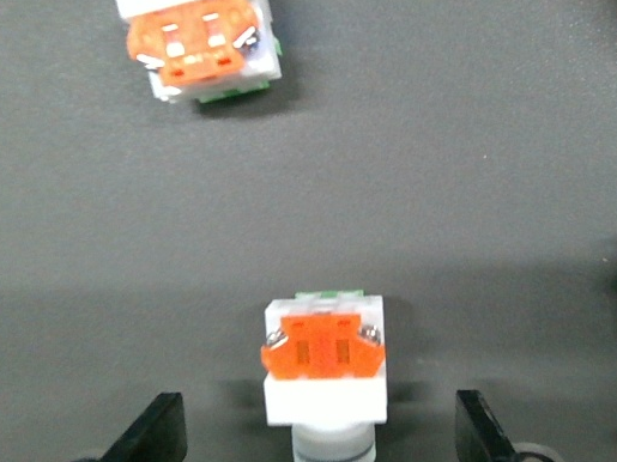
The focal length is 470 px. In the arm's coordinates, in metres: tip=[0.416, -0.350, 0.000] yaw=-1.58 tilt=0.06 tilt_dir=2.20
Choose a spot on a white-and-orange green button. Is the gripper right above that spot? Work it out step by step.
White-and-orange green button: at (322, 391)
Going straight down, the gripper lands at: (321, 422)
Offset right in the picture: about 0.003 m
Offset up in the picture: about 0.021 m
Picture right, in the arm's axes = (cos(yaw), sin(yaw)) = (cos(-1.58), sin(-1.58)) = (-0.009, -1.000)
Picture up, in the arm's axes = (-sin(yaw), cos(yaw)) = (1.000, -0.009)
Move = offset right * picture right + offset up * picture up = 0.003 * (-0.009, -1.000) + 0.021 * (1.000, -0.009) = (0.021, -0.003) m
New position = tip + move = (0.416, -0.350) + (0.021, -0.003) = (0.437, -0.353) m
Distance to move = sqrt(0.021^2 + (-0.003)^2) = 0.021 m
Lined up (within 0.02 m)? 0.021 >= 0.02, so no
